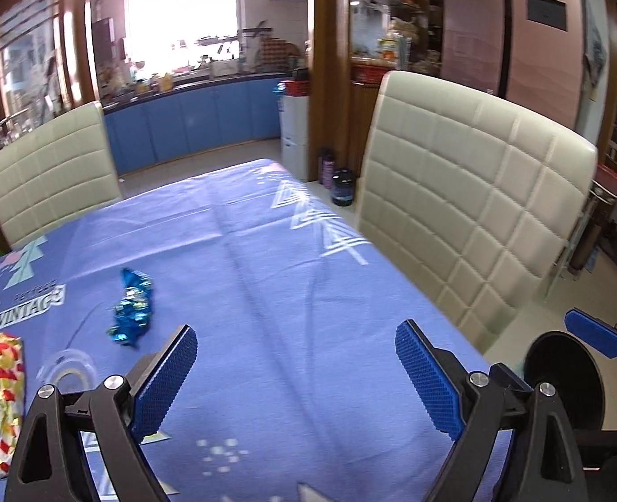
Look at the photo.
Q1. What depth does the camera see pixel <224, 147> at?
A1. 109 in.

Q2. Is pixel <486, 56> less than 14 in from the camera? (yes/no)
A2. No.

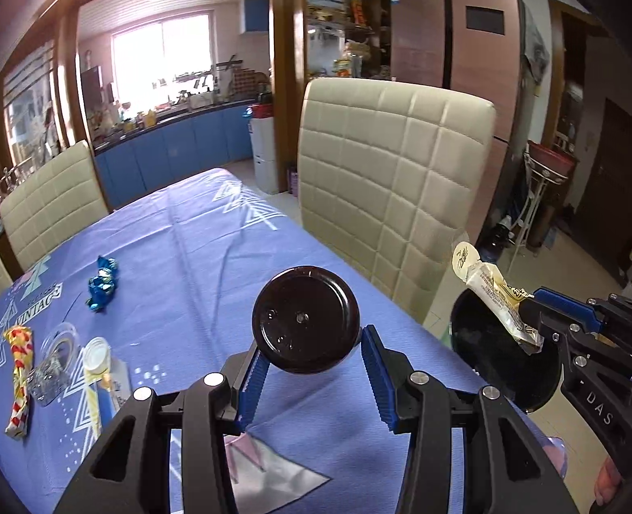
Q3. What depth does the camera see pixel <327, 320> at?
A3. 4 in.

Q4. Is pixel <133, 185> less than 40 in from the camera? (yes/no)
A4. No.

